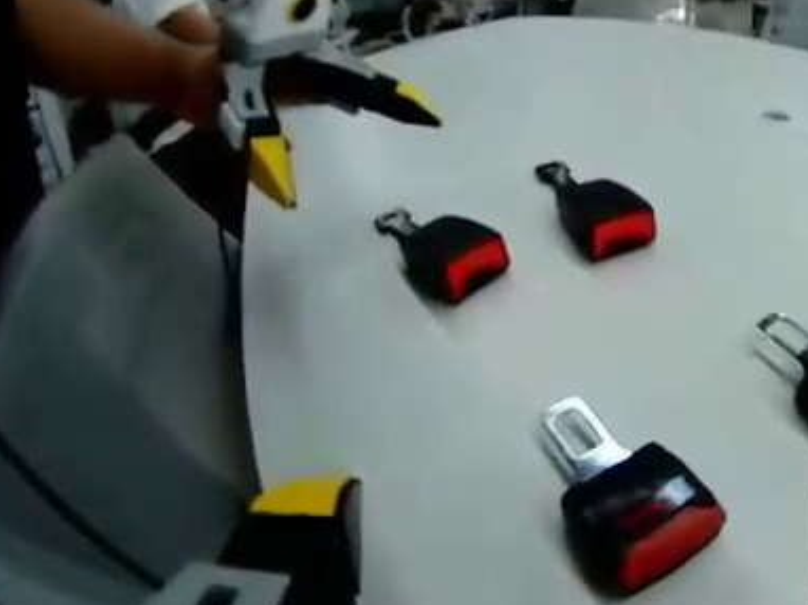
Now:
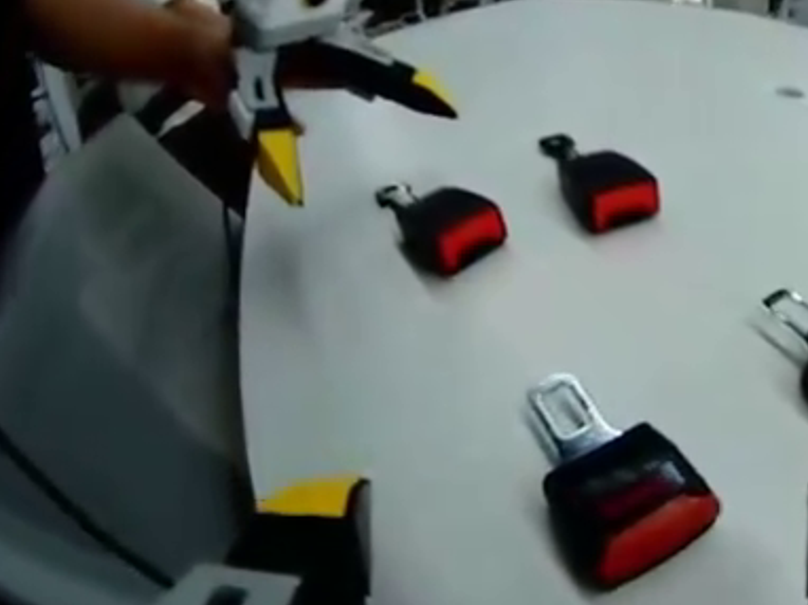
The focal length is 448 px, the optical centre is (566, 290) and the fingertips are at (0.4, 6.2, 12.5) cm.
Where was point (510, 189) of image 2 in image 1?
[510, 217]
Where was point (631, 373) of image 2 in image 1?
[630, 395]
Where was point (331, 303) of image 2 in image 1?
[336, 330]
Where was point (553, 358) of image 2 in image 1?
[558, 383]
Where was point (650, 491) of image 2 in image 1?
[662, 505]
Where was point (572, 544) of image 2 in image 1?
[588, 557]
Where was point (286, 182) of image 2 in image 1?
[279, 185]
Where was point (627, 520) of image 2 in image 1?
[642, 532]
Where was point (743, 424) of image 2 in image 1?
[742, 439]
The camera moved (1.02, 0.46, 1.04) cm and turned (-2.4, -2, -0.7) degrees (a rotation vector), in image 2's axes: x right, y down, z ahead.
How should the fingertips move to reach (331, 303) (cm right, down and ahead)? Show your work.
Same point in image 1: (336, 330)
Lens distortion: large, but it mostly cancels out here
With the camera's turn undone = (336, 330) rotated by (2.4, 2, 0.7) degrees = (356, 308)
Shift in x = 356 - 331 = 25 px
Pixels from centre = 356 - 566 = -210 px
Depth = (focal length * move right - pixels from centre * move ahead) / shift = (448 * 1.02 - (-210) * 1.04) / 25 = (456.96 - (-218.4)) / 25 = 675.36 / 25 = 27.0 cm
Right of the camera ≈ -15.8 cm
Down from the camera ≈ 0.9 cm
Offset = (right, down, depth) - fingertips = (-15.8, 0.9, 27.0) - (0.4, 6.2, 12.5) = (-16.2, -5.3, 14.5) cm
Would the fingertips close on that exact spot? no
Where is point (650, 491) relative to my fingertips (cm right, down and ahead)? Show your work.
Same point in image 1: (662, 505)
Lens distortion: too large to triangulate
Depth ≈ 13.3 cm
Right of the camera ≈ 2.7 cm
Down from the camera ≈ 6.5 cm
Offset = (right, down, depth) - fingertips = (2.7, 6.5, 13.3) - (0.4, 6.2, 12.5) = (2.3, 0.3, 0.8) cm
Would the fingertips close on that exact spot? maybe
